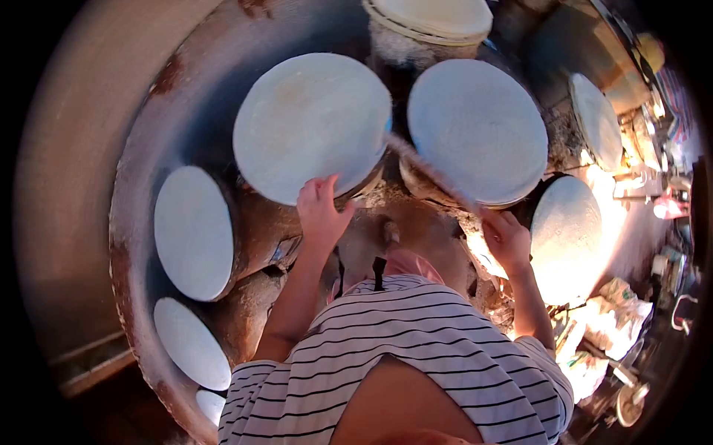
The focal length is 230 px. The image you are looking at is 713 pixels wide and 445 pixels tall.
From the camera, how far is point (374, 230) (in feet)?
4.15

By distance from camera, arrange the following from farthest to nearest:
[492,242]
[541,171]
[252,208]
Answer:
[252,208] > [541,171] > [492,242]

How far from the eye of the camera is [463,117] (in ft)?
1.45

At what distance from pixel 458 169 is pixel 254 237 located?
21.41 inches

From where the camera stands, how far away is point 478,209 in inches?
15.50

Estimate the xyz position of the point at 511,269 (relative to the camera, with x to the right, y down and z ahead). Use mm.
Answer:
(262, 93, 324)

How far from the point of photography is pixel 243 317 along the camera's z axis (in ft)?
2.18

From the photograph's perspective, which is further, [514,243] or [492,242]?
[492,242]

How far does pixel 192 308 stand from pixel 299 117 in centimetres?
62.6

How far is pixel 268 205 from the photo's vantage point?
686 millimetres

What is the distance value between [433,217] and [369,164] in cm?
92.8

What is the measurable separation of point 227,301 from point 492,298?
1.15 metres

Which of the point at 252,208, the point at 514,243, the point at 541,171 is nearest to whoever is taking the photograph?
the point at 514,243

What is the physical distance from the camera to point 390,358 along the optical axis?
0.19m

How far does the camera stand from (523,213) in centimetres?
52.0

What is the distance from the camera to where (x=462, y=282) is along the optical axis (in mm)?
1257

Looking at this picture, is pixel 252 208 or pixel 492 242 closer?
pixel 492 242

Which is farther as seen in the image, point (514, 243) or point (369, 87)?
point (369, 87)

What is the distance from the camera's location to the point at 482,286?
1056mm

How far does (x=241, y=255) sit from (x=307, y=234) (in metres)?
0.23

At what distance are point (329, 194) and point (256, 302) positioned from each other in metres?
0.64

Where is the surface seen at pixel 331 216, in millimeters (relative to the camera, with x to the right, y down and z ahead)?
(-50, 2, 397)

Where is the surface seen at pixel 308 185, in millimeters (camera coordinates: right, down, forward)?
(-93, -54, 398)
